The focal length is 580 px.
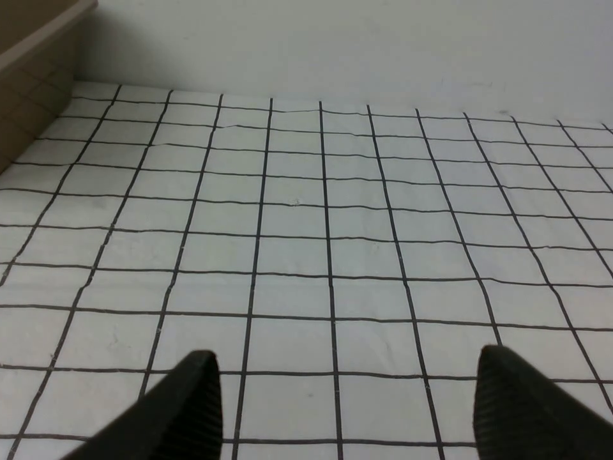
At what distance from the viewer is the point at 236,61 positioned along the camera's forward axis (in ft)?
1.833

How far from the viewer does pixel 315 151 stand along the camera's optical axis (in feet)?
1.622

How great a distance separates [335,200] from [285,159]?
7.0cm

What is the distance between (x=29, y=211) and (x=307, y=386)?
0.233 m

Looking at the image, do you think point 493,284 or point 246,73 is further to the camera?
point 246,73

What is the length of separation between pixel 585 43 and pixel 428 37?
0.146m

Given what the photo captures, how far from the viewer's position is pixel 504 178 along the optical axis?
477mm

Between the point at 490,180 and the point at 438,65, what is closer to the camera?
the point at 490,180

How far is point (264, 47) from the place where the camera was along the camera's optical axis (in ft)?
1.803

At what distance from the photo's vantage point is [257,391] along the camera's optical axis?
28.8 cm

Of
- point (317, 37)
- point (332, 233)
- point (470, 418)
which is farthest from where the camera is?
point (317, 37)

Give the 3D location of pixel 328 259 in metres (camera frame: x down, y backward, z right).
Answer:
(0.019, -0.376, 0.014)

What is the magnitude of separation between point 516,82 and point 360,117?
156 mm

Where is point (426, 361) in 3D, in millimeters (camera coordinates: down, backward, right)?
(71, -311, 65)

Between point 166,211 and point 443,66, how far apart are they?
0.306 metres

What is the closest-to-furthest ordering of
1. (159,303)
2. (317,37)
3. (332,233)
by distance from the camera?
(159,303) → (332,233) → (317,37)

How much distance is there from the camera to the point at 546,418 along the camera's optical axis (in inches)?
3.33

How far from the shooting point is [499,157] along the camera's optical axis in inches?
19.95

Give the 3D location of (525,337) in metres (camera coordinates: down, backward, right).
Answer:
(0.062, -0.330, 0.127)

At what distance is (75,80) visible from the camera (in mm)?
573

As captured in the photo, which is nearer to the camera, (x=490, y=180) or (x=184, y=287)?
(x=184, y=287)

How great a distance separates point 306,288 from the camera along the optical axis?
1.153ft

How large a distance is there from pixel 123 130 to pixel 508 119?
364 mm
